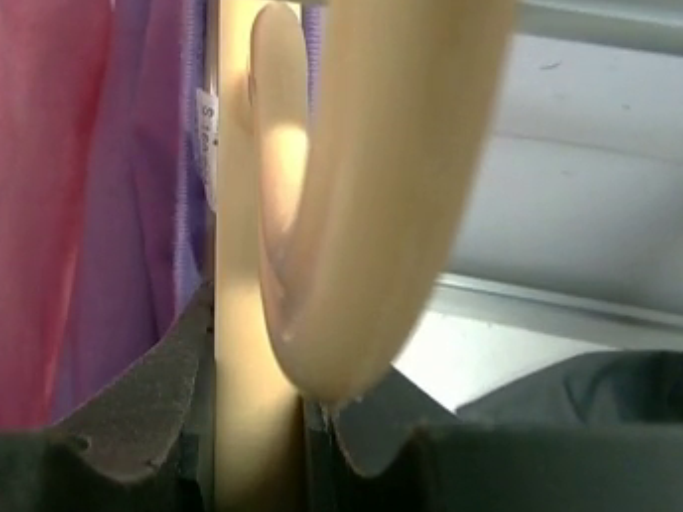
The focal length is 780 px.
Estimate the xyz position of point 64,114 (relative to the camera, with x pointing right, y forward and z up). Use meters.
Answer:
(-0.061, 0.165, 0.031)

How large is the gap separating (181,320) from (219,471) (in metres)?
0.03

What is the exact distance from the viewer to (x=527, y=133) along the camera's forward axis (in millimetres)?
531

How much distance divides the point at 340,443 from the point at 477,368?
0.56 m

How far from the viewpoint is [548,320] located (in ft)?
2.17

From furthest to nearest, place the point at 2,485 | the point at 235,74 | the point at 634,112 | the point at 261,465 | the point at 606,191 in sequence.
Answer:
the point at 606,191
the point at 634,112
the point at 235,74
the point at 261,465
the point at 2,485

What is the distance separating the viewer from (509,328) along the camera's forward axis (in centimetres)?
64.5

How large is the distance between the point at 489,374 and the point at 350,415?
1.807 feet

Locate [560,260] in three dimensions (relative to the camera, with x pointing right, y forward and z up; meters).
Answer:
(0.177, 0.659, -0.003)

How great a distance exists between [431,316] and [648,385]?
6.51 inches

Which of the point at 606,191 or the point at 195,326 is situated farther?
the point at 606,191

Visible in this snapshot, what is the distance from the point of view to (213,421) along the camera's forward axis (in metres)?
0.09

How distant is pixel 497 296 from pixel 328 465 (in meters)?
0.61

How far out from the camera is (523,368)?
63.0 centimetres

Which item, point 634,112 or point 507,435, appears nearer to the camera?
point 507,435

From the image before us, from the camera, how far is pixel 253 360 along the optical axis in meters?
0.10

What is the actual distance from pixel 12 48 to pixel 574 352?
56.3 cm

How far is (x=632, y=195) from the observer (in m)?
0.58

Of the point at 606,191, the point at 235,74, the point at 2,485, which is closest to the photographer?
the point at 2,485

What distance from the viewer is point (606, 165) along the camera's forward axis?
55.4 cm

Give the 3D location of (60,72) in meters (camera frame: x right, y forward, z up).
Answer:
(-0.061, 0.162, 0.040)

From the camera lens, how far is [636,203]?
1.925 feet

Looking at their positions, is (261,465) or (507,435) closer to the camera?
(507,435)
